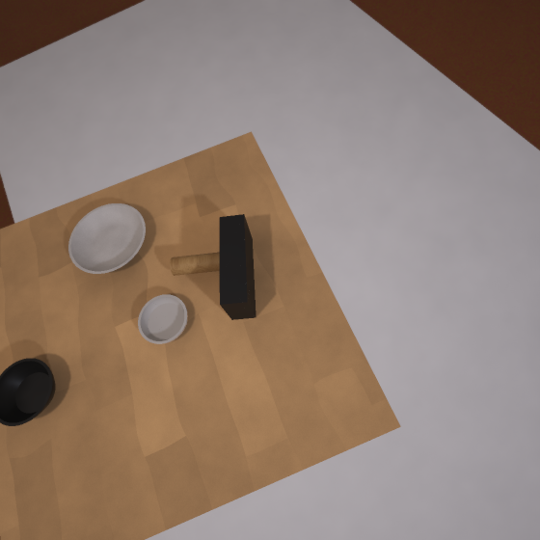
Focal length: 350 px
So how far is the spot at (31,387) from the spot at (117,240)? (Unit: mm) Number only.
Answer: 174
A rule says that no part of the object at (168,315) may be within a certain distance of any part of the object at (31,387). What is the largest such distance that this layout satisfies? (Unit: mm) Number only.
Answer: 89
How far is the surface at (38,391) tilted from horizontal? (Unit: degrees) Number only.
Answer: 0
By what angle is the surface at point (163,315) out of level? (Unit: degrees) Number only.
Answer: 0
